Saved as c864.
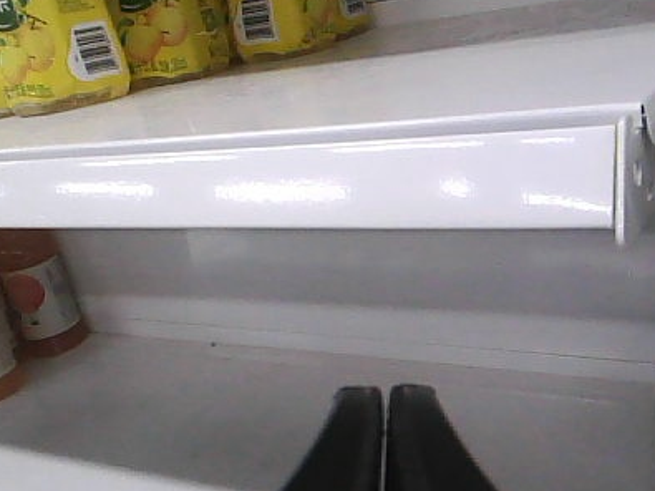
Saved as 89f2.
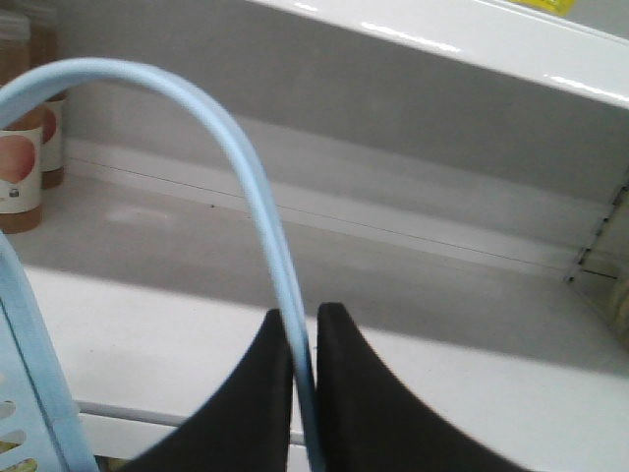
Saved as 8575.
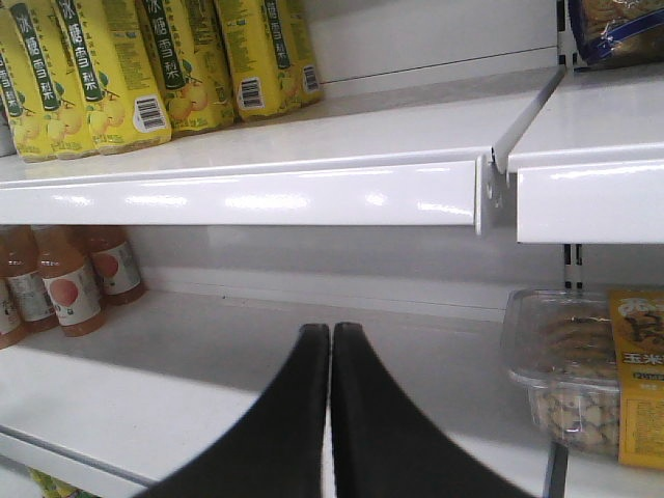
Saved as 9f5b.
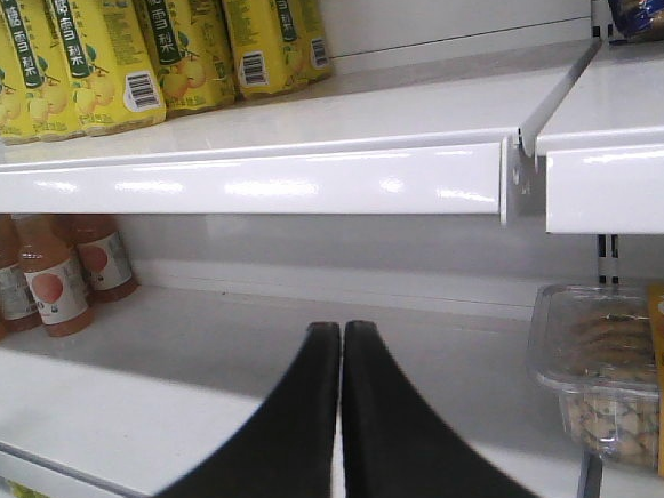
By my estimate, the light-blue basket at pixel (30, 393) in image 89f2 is 18 centimeters from the camera.
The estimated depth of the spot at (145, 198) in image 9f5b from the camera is 32 centimeters.
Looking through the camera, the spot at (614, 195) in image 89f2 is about 67 centimeters away.
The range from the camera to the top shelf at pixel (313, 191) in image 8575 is 26 centimeters.
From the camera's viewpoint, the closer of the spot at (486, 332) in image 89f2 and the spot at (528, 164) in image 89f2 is the spot at (486, 332) in image 89f2.
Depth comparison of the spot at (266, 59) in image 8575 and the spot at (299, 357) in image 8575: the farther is the spot at (266, 59) in image 8575.
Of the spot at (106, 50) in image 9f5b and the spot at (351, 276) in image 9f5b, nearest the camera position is the spot at (106, 50) in image 9f5b.
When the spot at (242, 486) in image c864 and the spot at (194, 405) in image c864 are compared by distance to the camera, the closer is the spot at (242, 486) in image c864.
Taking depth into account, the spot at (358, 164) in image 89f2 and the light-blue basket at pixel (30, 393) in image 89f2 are 49 centimeters apart.
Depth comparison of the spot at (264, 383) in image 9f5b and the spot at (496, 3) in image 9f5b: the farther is the spot at (264, 383) in image 9f5b.
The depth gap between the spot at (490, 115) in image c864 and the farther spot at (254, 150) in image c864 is 4 centimeters.
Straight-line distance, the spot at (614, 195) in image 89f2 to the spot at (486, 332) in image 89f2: 30 centimeters.
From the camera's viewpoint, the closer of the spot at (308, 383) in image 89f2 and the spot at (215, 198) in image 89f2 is the spot at (308, 383) in image 89f2.
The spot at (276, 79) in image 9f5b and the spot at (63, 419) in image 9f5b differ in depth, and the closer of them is the spot at (276, 79) in image 9f5b.
